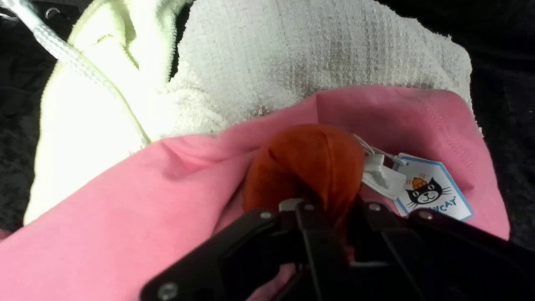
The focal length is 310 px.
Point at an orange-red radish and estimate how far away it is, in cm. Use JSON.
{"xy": [309, 161], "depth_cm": 14.8}
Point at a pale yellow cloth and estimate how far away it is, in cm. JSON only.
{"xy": [75, 121], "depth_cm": 22.0}
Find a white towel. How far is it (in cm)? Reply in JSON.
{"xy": [284, 58], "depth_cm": 19.4}
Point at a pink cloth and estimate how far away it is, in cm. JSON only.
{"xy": [175, 196], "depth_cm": 18.5}
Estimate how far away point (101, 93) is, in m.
0.216
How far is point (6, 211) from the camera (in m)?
0.257
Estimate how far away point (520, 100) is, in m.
0.216
